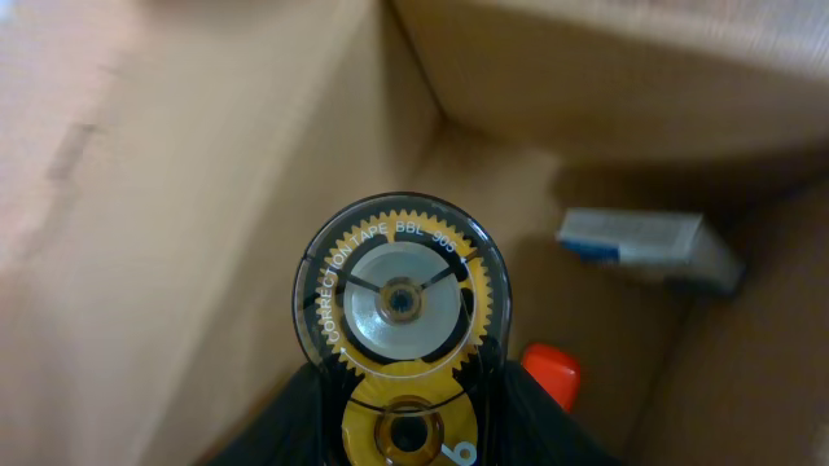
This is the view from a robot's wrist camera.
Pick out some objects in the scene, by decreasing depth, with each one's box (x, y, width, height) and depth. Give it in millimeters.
1. red plastic object: [522, 343, 58, 69]; 141 mm
2. small white box: [557, 208, 188, 87]; 126 mm

